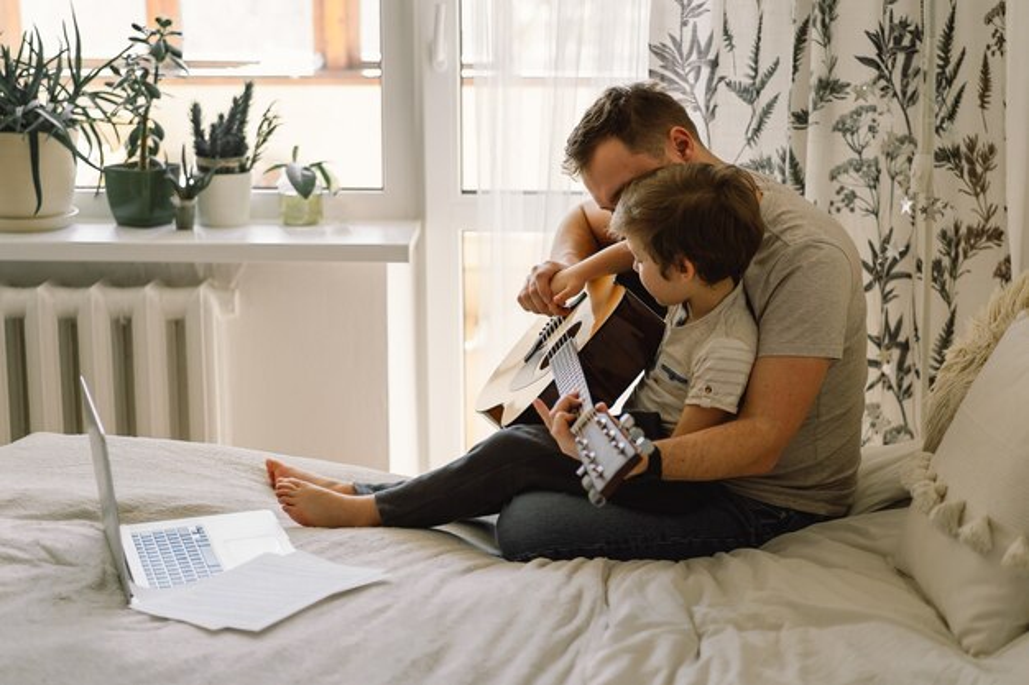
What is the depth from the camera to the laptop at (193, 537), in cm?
177.4
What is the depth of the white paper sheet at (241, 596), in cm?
161.7
